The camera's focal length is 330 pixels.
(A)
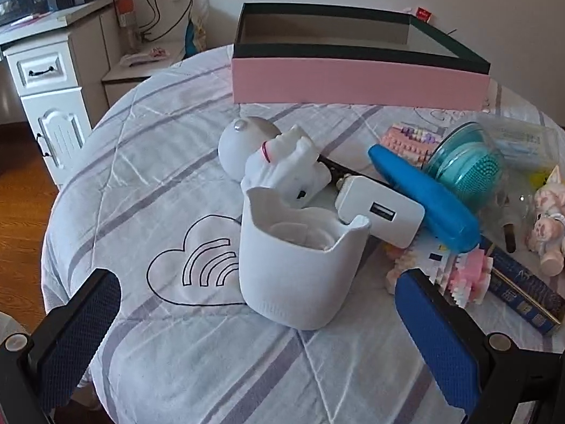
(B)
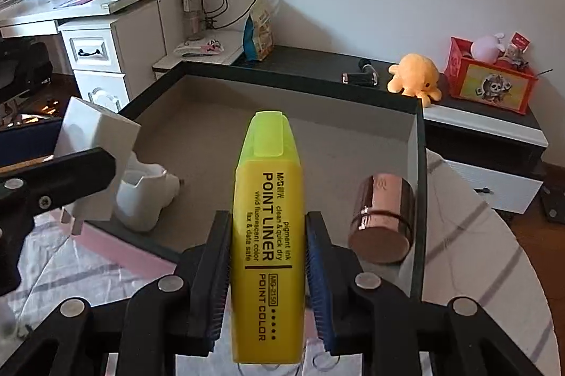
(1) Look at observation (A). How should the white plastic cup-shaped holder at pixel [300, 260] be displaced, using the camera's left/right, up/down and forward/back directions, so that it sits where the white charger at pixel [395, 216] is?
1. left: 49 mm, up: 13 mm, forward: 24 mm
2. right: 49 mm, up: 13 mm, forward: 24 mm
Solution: 2
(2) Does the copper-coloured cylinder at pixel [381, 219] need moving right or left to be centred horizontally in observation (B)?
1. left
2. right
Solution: 1
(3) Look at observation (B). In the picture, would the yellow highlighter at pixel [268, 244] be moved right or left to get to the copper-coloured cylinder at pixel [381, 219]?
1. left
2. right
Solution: 2
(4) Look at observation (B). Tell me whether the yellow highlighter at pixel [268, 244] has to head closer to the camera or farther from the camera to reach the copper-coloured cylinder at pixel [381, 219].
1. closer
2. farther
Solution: 2
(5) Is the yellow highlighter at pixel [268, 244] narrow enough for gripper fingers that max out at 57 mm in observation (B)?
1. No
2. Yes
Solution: 2
